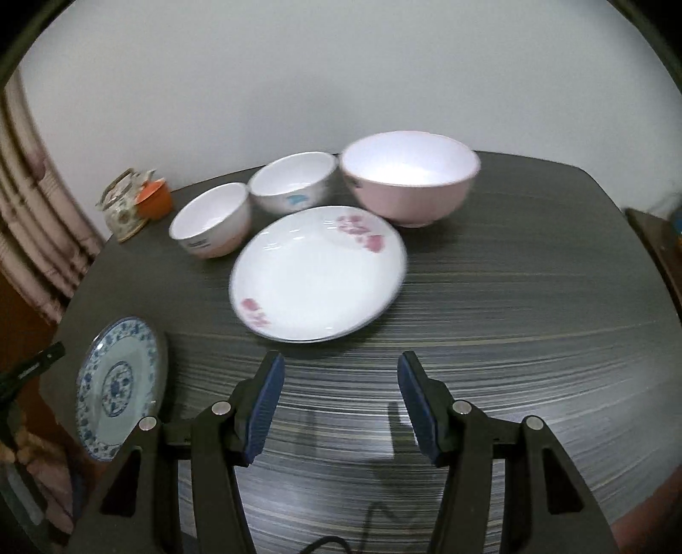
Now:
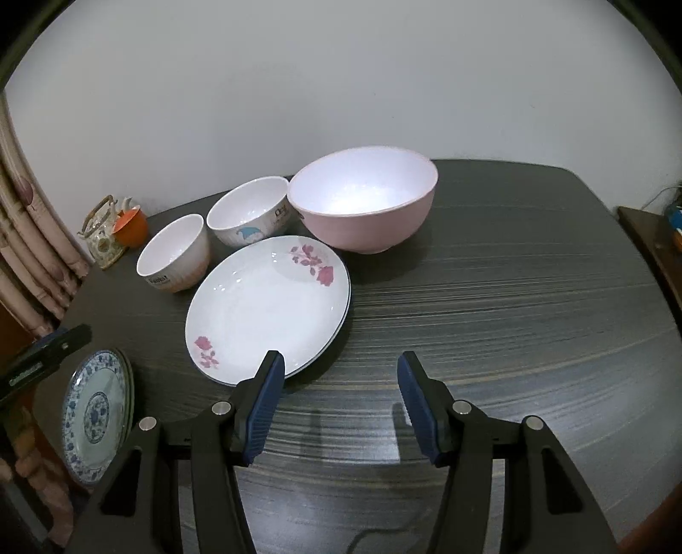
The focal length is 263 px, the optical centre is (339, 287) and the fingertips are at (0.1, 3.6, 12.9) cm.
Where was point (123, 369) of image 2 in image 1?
[154, 335]
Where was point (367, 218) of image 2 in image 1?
[419, 190]
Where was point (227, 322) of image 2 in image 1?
[276, 285]
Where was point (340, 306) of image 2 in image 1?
[392, 271]
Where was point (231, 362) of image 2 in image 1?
[282, 323]
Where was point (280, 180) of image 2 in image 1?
[324, 155]
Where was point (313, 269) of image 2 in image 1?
[361, 238]
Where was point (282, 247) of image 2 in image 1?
[330, 216]
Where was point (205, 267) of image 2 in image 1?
[245, 234]
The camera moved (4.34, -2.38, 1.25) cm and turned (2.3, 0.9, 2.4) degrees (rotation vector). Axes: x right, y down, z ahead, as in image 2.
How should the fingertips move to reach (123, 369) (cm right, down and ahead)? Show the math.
In image 1: (154, 335)
Lens distortion: too large to triangulate
Depth by eye ≈ 21.1 cm
Right of the camera ≈ -24.4 cm
Down from the camera ≈ 9.2 cm
From the fingertips = (right, down, depth) - fingertips = (-24.4, 9.2, 21.1) - (0.1, 3.6, 12.9) = (-24.5, 5.6, 8.2) cm
If I closed now, would that point be between the fingertips? no
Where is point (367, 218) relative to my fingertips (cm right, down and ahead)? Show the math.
In image 1: (419, 190)
Lens distortion: too large to triangulate
Depth by eye ≈ 19.3 cm
Right of the camera = (x - centre x) × depth / focal length = (367 - 339) × 19.3 / 263 = 2.1 cm
Down from the camera = (y - centre y) × depth / focal length = (218 - 287) × 19.3 / 263 = -5.1 cm
From the fingertips = (right, down, depth) - fingertips = (2.1, -5.1, 19.3) - (0.1, 3.6, 12.9) = (2.0, -8.7, 6.4) cm
If I closed now, would that point be between the fingertips? no
